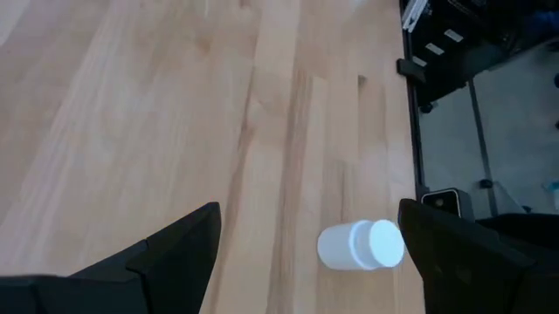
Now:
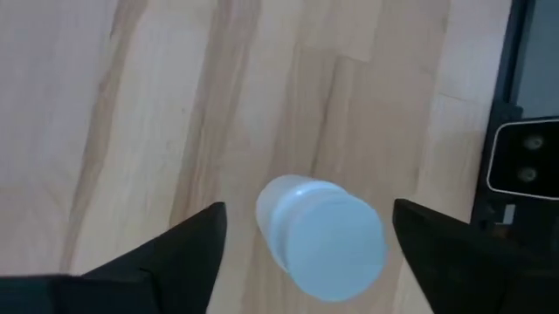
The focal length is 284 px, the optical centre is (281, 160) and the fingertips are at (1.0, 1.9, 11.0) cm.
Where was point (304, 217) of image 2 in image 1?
[373, 229]
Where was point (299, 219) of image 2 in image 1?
[371, 230]
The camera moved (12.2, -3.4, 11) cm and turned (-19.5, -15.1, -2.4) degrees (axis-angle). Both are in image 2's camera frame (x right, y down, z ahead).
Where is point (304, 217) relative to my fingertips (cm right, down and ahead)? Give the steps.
Same point in image 1: (373, 229)
Lens distortion: small
Corrected for the turn = (373, 229) rotated by (19.5, 15.1, 2.4) degrees = (461, 139)
Parallax in x = 461 - 304 = 157 px
Pixels from centre = 461 - 281 = 180 px
Depth = (focal length × move right - pixels from centre × move ahead) / parallax = (284 × 12.2 - 180 × 11) / 157 = (3464.8 - 1980) / 157 = 1484.8 / 157 = 9.5 cm
Right of the camera = (x - centre x) × depth / focal length = (304 - 281) × 9.5 / 284 = 0.8 cm
Down from the camera = (y - centre y) × depth / focal length = (217 - 160) × 9.5 / 284 = 1.9 cm
From the fingertips = (right, down, depth) - fingertips = (0.8, 1.9, 9.5) - (1.0, 1.9, 11.0) = (-0.2, 0.0, -1.5) cm
Between the fingers? yes
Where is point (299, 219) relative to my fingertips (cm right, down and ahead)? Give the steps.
Same point in image 1: (371, 230)
Lens distortion: small
Corrected for the turn = (371, 230) rotated by (19.5, 15.1, 2.4) degrees = (458, 140)
Parallax in x = 458 - 299 = 159 px
Pixels from centre = 458 - 281 = 177 px
Depth = (focal length × move right - pixels from centre × move ahead) / parallax = (284 × 12.2 - 177 × 11) / 159 = (3464.8 - 1947) / 159 = 1517.8 / 159 = 9.5 cm
Right of the camera = (x - centre x) × depth / focal length = (299 - 281) × 9.5 / 284 = 0.6 cm
Down from the camera = (y - centre y) × depth / focal length = (219 - 160) × 9.5 / 284 = 2.0 cm
From the fingertips = (right, down, depth) - fingertips = (0.6, 2.0, 9.5) - (1.0, 1.9, 11.0) = (-0.4, 0.1, -1.5) cm
Between the fingers? yes
